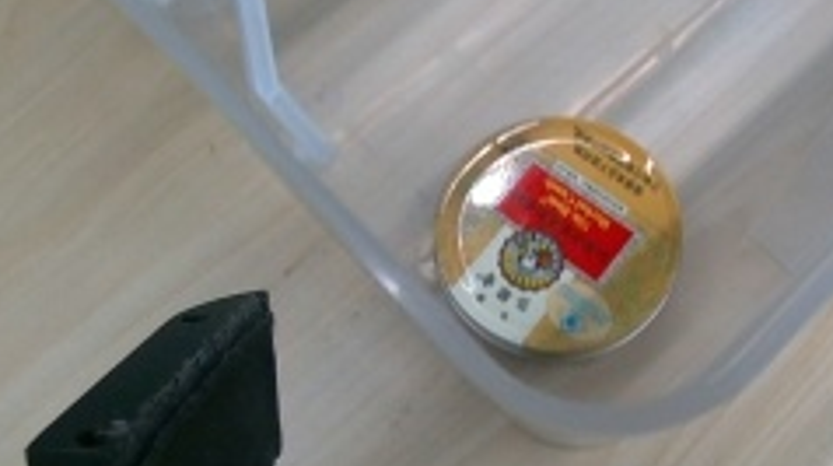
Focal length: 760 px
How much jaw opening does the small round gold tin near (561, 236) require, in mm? Approximately 67 mm
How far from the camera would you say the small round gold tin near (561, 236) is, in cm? Approximately 21.2 cm
